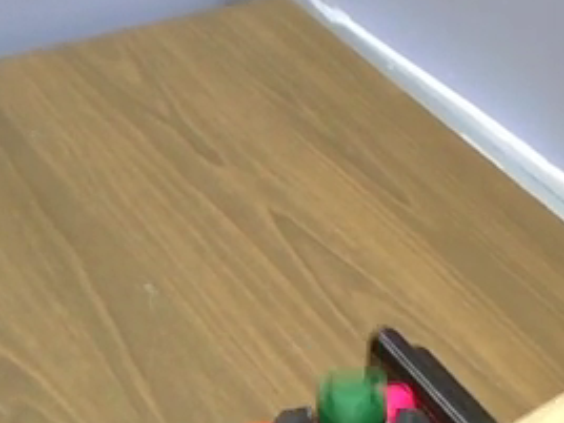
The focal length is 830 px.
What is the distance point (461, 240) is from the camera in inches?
18.24

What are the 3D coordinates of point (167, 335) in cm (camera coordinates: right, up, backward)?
(-5.5, -6.1, -40.6)

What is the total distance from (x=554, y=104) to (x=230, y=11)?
269mm

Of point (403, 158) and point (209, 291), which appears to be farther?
point (403, 158)

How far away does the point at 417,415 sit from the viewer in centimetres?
13.7

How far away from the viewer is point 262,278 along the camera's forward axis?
0.437 meters

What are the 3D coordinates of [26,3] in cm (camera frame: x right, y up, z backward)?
(-18.1, 14.7, -64.3)

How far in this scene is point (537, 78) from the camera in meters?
0.521

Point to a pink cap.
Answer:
(398, 403)

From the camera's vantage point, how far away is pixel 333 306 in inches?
16.61

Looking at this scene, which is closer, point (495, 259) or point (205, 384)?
point (205, 384)

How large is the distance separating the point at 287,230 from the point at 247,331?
79 millimetres

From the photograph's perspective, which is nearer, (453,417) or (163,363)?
(453,417)

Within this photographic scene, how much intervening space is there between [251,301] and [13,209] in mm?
149

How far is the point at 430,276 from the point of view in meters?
0.440

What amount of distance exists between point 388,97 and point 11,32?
28.1 centimetres

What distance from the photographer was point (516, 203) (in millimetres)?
490

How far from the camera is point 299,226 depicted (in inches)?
18.53
